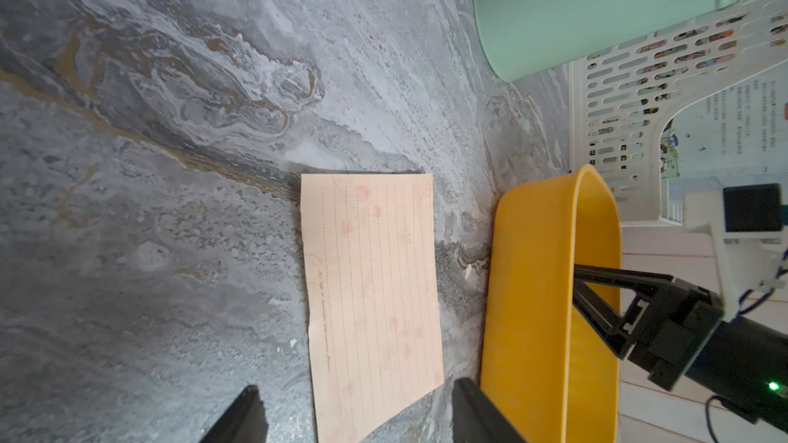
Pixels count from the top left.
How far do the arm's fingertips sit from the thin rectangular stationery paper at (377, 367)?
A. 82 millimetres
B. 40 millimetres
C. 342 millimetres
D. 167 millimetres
A. 82 millimetres
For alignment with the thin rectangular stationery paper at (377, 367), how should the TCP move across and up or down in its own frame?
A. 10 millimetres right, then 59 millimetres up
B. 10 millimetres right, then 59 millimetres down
B. 10 millimetres right, then 59 millimetres down
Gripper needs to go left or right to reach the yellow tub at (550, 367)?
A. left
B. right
B. right
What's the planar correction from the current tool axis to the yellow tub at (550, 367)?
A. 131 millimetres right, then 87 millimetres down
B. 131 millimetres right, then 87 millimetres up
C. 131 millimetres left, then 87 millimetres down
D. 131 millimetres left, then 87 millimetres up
A. 131 millimetres right, then 87 millimetres down
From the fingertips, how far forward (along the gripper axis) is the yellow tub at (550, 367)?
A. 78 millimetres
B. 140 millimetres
A. 78 millimetres
